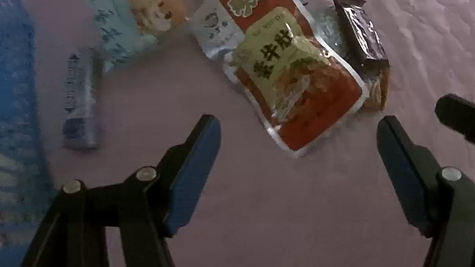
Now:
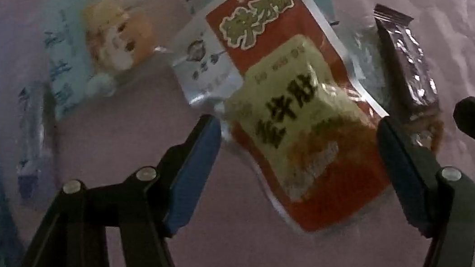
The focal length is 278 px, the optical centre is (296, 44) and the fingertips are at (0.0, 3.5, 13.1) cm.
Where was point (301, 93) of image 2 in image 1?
[283, 41]
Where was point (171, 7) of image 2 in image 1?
out of view
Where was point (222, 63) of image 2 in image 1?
[230, 26]
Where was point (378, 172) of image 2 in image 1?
[339, 96]
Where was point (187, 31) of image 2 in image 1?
[204, 8]
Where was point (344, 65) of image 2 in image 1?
[310, 27]
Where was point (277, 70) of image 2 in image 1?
[267, 28]
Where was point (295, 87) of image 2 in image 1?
[278, 38]
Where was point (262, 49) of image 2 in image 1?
[256, 16]
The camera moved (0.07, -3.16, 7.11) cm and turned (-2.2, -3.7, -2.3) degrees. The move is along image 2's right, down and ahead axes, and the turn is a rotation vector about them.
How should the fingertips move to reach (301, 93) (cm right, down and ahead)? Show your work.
Same point in image 1: (283, 41)
Lens distortion: small
Without the rotation = (283, 41) rotated by (2.2, 3.7, 2.3) degrees = (301, 30)
Shift in y = 30 − 93 = -63 px
Pixels from centre = 30 − 44 = -14 px
Depth = (focal length × move down − pixels from centre × move ahead) / shift = (278 × (-3.16) − (-14) × 7.11) / (-63) = (-878.48 − (-99.54)) / (-63) = -778.94 / (-63) = 12.4 cm
Right of the camera = (x − centre x) × depth / focal length = (301 − 296) × 12.4 / 278 = 0.2 cm
Down from the camera = (y − centre y) × depth / focal length = (93 − 44) × 12.4 / 278 = 2.2 cm
From the fingertips = (right, down, depth) − fingertips = (0.2, 2.2, 12.4) − (0.0, 3.5, 13.1) = (0.2, -1.3, -0.7) cm
If I closed now, would that point be between the fingertips? maybe
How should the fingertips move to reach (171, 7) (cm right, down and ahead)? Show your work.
Same point in image 1: out of view, so can't triangulate
Estimated depth ≈ 13.5 cm
Right of the camera ≈ -6.6 cm
Down from the camera ≈ -2.0 cm
From the fingertips = (right, down, depth) − fingertips = (-6.6, -2.0, 13.5) − (0.0, 3.5, 13.1) = (-6.6, -5.5, 0.4) cm
If I closed now, would that point be between the fingertips? no
